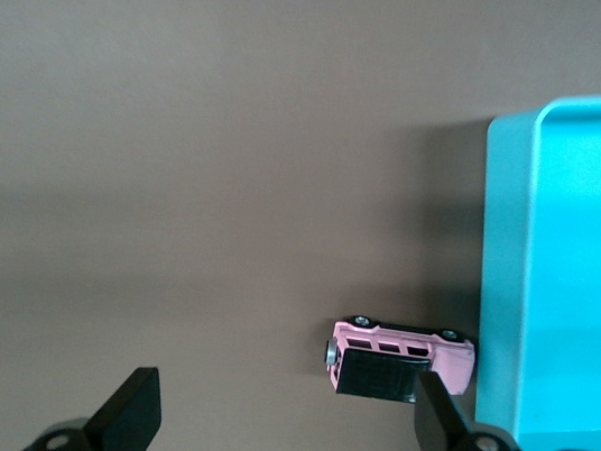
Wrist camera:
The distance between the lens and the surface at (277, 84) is 31.4 centimeters.
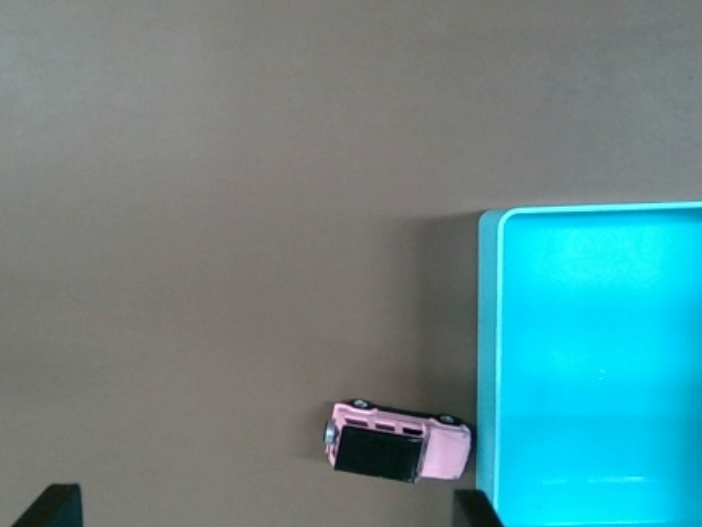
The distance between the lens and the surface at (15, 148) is 52.0 centimeters.
